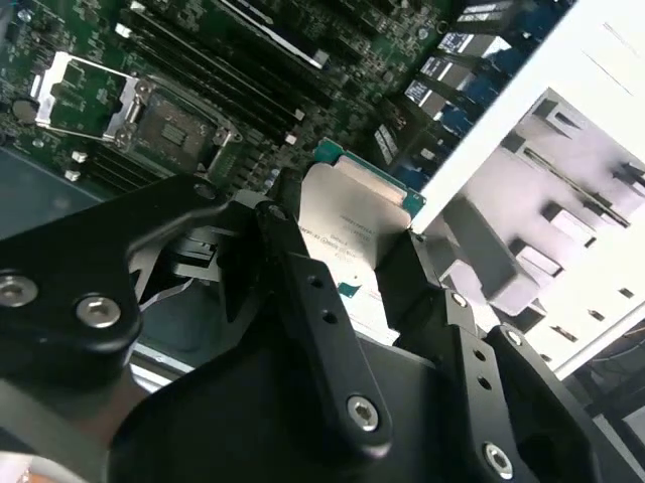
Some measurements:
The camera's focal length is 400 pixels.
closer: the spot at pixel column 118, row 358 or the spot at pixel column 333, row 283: the spot at pixel column 118, row 358
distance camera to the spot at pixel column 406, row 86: 33.0 cm
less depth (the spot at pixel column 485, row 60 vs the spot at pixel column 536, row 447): the spot at pixel column 536, row 447
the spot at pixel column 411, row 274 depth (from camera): 13.4 cm
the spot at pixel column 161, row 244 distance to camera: 8.8 cm
